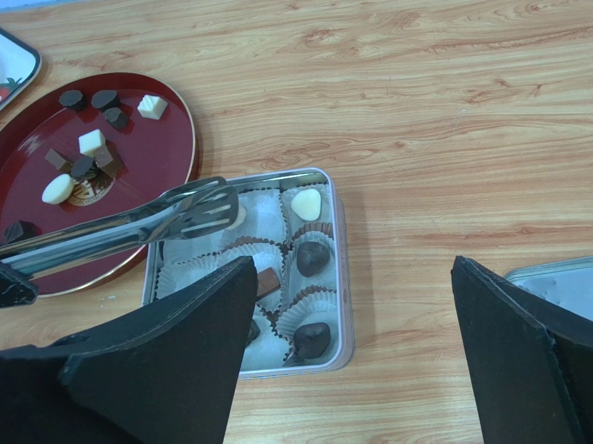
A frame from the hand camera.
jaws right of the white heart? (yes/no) Yes
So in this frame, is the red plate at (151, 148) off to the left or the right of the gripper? Left
